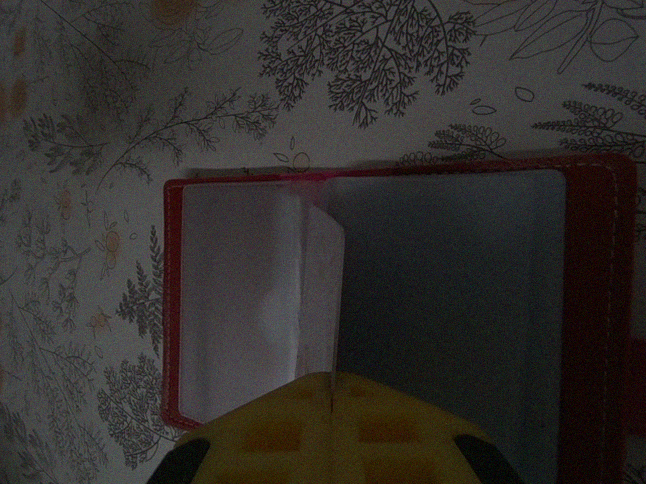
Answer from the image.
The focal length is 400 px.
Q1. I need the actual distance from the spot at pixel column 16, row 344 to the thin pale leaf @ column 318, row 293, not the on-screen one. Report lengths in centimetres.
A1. About 26.3 cm.

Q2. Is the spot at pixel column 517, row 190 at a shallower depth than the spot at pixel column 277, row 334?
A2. Yes.

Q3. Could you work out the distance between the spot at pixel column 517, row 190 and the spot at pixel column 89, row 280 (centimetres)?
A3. About 21.9 cm.

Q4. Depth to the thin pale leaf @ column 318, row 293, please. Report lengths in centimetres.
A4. About 12.4 cm.

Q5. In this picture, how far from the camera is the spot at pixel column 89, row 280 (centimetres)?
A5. About 21.8 cm.

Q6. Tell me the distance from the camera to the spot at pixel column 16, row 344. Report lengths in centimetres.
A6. About 27.0 cm.

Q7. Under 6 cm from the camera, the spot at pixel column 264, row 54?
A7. No.

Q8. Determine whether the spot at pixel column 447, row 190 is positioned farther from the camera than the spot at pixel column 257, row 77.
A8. No.

